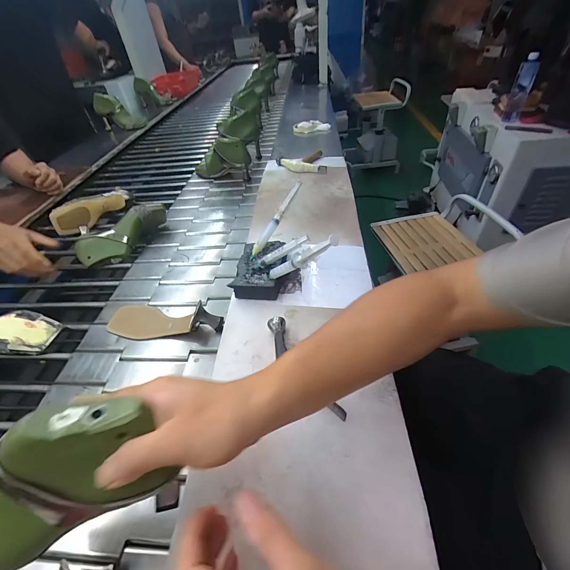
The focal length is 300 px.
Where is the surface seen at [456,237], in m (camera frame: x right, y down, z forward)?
(0.601, -0.167, 1.040)

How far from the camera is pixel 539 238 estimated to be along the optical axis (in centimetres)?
27.4

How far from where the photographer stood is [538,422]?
42.4 centimetres

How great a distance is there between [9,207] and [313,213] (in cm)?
105.2

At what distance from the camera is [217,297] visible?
0.612 metres

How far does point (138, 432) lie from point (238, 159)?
92.0 centimetres

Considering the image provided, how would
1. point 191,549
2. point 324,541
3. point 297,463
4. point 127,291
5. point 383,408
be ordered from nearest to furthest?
point 191,549 → point 324,541 → point 297,463 → point 383,408 → point 127,291

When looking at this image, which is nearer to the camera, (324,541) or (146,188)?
(324,541)

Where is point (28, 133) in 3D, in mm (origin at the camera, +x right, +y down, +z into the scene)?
(-1450, -855, 1673)

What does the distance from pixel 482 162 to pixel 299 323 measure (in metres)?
1.383

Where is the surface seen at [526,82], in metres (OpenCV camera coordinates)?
(0.949, -0.795, 1.161)

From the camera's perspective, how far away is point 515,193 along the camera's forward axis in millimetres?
1216

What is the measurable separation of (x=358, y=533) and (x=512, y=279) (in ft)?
0.928

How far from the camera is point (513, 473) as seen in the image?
1.355 ft

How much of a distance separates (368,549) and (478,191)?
1493 mm

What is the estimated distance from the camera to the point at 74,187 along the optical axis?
1119 mm

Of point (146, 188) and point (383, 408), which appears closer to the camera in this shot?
point (383, 408)

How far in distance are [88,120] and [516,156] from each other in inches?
87.78

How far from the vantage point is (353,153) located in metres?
2.507

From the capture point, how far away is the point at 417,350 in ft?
1.042

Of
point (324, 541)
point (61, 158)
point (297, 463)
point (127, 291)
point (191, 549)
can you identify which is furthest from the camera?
point (61, 158)

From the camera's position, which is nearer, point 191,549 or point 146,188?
point 191,549

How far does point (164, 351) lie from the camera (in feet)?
1.732
